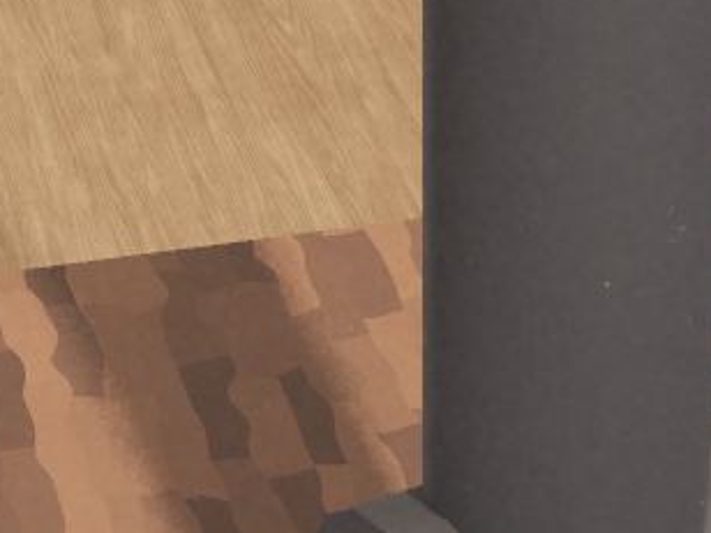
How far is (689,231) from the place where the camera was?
0.460 metres

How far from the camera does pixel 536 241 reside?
45.6cm

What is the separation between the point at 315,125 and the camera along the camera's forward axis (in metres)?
1.998

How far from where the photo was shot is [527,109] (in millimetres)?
443

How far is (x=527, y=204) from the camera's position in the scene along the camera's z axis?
45.3cm

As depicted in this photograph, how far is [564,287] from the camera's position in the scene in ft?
1.510

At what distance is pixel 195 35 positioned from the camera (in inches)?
82.54

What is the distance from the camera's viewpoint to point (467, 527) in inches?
19.90

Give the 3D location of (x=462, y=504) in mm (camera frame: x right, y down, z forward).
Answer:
(27, 59, 504)

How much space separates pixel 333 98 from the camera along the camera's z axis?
2037mm
